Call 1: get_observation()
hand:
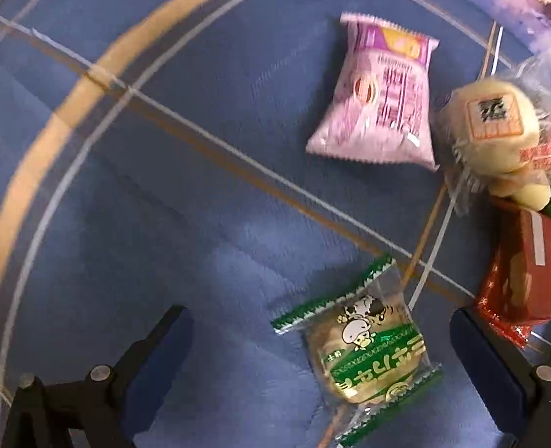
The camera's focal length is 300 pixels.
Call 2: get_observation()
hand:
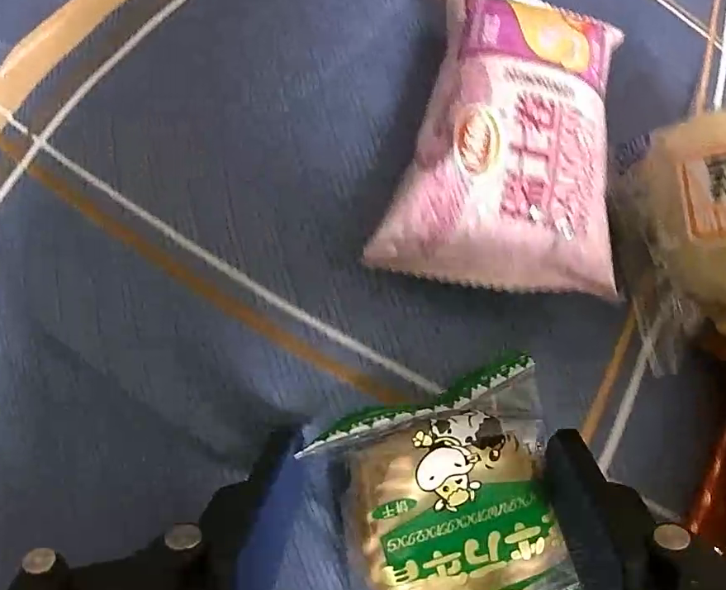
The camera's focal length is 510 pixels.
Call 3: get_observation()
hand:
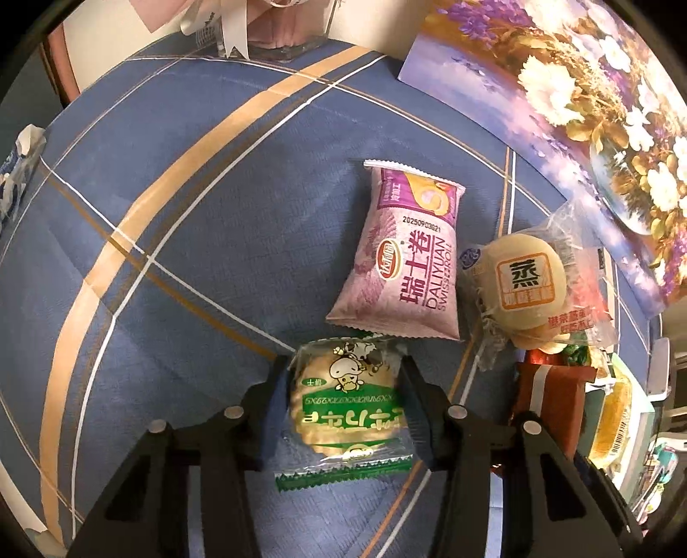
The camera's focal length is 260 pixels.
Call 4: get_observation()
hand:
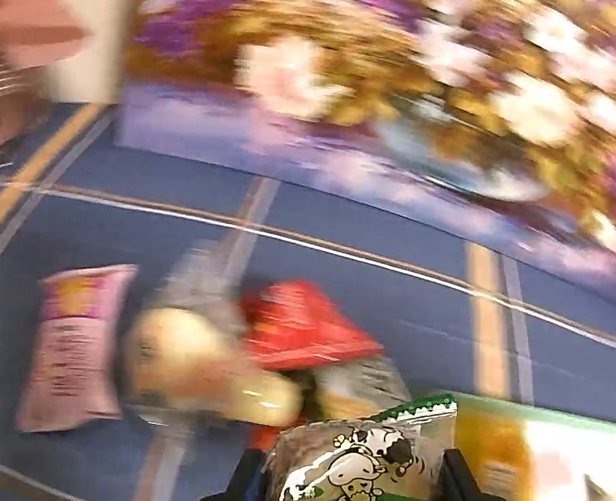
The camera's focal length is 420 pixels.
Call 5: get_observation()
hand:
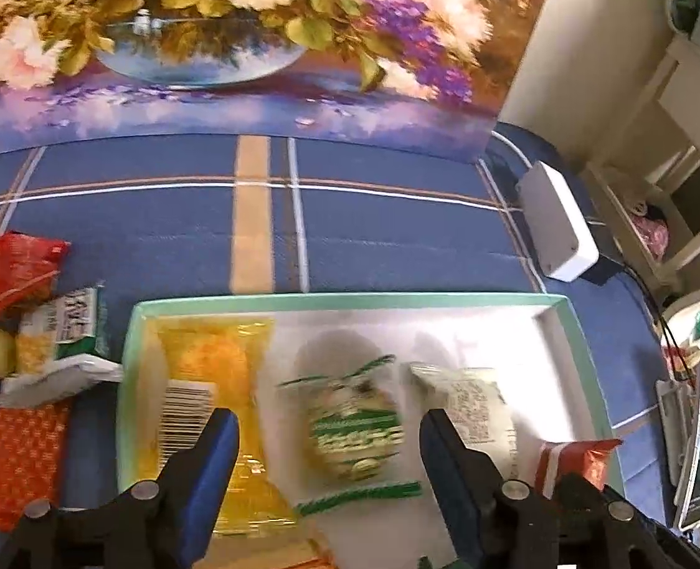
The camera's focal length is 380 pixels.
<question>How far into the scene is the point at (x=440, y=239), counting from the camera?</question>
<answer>11.5in</answer>
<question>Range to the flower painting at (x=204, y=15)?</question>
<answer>8.7in</answer>
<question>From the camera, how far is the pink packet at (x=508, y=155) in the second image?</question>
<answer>4.5in</answer>
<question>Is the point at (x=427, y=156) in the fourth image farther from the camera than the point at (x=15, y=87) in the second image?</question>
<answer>yes</answer>
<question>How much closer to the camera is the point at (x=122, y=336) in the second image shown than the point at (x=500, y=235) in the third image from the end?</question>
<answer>2.0in</answer>
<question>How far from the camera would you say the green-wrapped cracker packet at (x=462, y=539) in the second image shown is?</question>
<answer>3.8in</answer>
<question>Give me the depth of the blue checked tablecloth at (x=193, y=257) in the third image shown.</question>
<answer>5.1in</answer>
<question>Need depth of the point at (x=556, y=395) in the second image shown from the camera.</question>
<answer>5.2in</answer>
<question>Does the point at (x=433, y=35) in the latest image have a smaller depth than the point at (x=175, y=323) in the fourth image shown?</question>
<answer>no</answer>
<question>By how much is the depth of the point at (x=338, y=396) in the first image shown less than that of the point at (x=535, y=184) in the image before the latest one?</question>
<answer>8.7in</answer>
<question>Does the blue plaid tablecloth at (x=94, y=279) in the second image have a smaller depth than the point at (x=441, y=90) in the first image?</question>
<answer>yes</answer>
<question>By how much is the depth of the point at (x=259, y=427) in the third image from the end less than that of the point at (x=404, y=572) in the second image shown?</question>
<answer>0.9in</answer>
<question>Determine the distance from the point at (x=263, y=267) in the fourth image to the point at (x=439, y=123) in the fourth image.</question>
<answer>7.2in</answer>
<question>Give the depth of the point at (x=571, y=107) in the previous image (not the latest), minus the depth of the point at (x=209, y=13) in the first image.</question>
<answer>4.7in</answer>
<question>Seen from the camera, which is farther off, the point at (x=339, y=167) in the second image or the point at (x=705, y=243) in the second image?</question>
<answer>the point at (x=339, y=167) in the second image</answer>
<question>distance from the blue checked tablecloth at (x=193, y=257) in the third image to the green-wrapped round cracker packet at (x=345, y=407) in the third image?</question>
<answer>4.4in</answer>
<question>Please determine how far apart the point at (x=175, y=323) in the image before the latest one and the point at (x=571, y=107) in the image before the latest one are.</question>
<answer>13.2in</answer>
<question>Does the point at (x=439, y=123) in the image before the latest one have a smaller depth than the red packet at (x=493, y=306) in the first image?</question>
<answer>no</answer>
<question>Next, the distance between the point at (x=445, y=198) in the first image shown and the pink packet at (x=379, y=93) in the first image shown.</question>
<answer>2.9in</answer>
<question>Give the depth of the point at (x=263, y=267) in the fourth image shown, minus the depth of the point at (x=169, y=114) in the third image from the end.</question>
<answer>5.9in</answer>
